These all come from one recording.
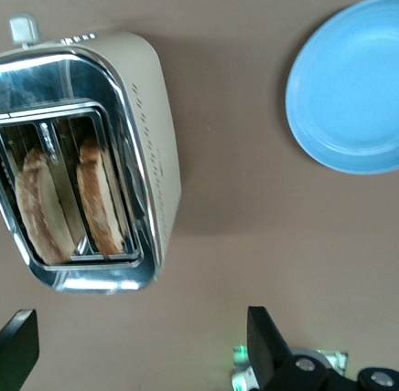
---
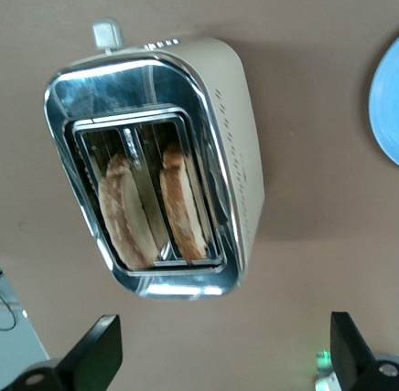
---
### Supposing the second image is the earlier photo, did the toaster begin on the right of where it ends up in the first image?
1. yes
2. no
1

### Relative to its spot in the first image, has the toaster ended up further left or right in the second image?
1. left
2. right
2

